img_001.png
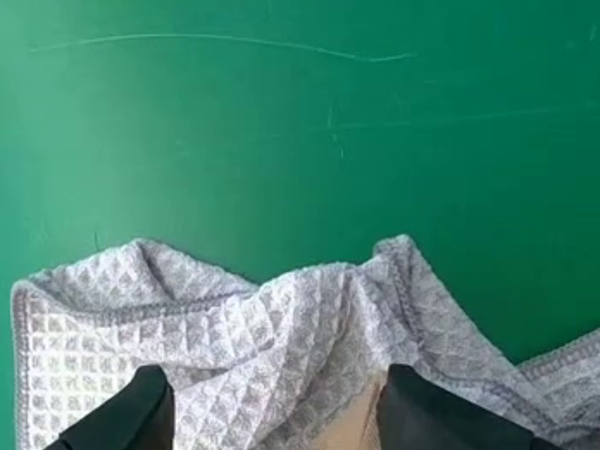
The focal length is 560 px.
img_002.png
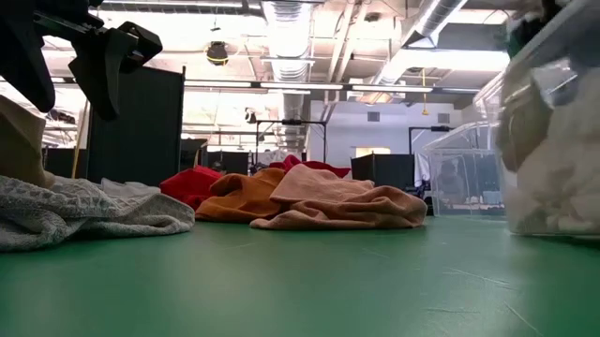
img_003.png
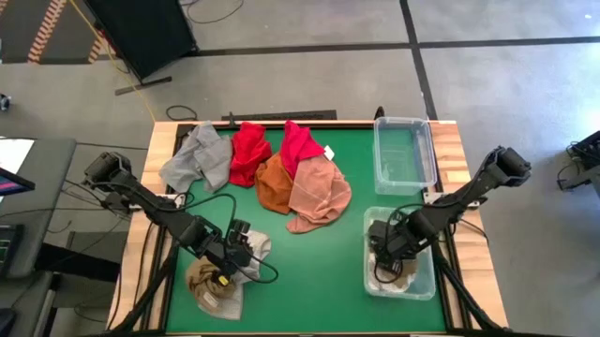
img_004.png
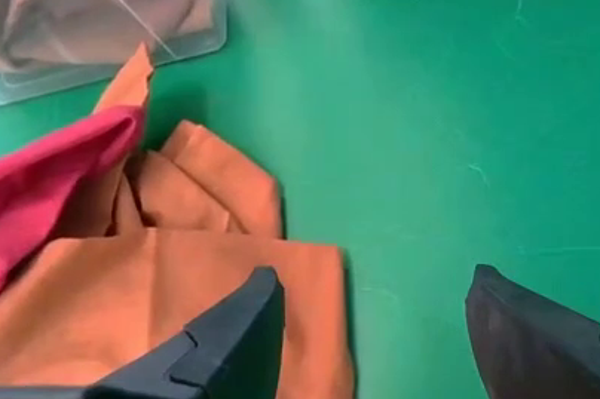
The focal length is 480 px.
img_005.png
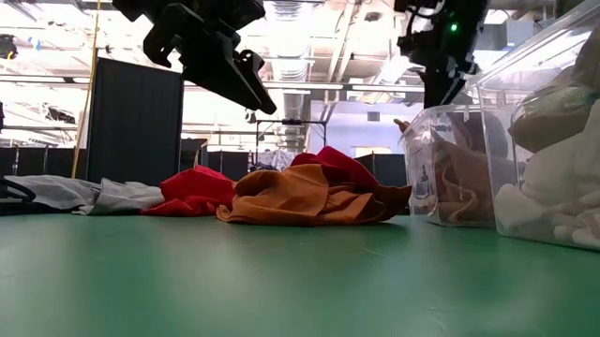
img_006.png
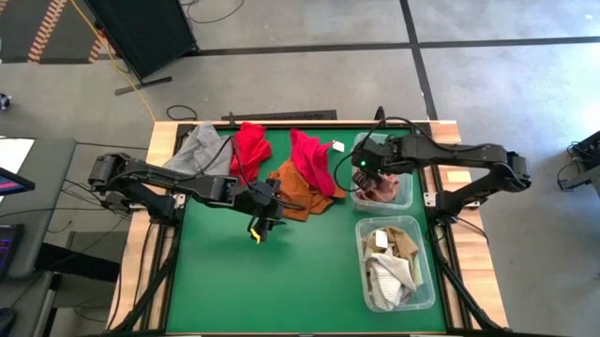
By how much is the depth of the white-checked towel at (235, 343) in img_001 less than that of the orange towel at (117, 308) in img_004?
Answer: 0.028 m
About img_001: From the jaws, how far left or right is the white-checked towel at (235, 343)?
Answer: 0.006 m to the left
